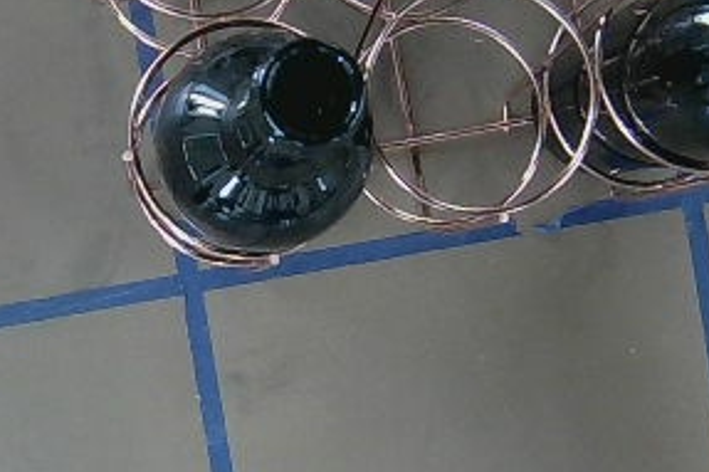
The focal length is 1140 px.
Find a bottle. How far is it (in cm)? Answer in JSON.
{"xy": [263, 132], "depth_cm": 28.0}
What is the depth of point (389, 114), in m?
0.533
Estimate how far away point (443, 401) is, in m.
0.535
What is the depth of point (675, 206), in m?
0.538
